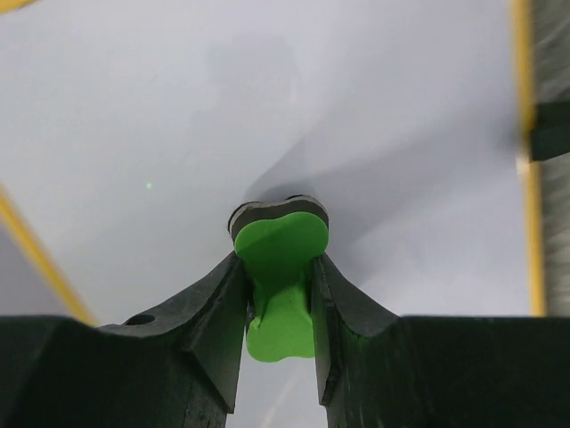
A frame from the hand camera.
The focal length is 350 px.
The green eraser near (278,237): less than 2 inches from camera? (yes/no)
no
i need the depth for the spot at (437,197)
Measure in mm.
Somewhere near 147 millimeters.
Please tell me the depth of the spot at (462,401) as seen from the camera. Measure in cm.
2.9 centimeters, roughly.
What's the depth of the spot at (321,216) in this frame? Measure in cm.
That's 12.7 centimeters.
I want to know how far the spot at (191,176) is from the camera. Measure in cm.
It's about 13.4 centimeters away.
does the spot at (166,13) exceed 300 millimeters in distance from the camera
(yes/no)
no
